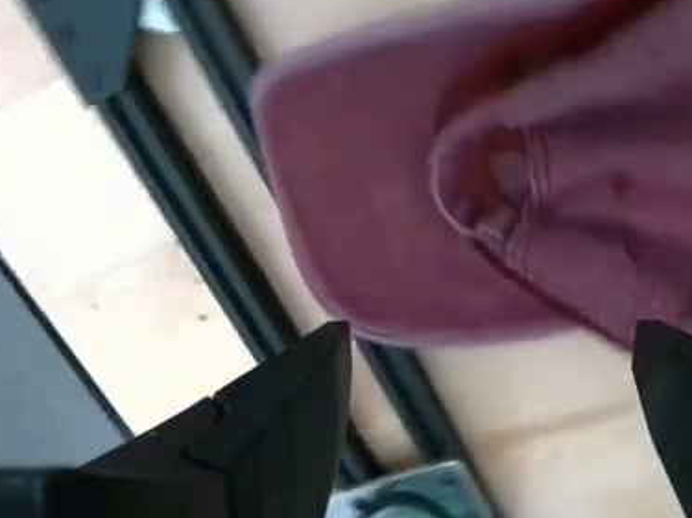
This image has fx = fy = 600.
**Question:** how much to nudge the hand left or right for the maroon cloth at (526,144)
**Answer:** I'd say 1.1 in to the right.

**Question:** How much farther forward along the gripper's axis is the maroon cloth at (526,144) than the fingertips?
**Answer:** Something like 6.2 in.

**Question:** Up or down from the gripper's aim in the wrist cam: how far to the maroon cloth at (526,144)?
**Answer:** About 0.2 in up.

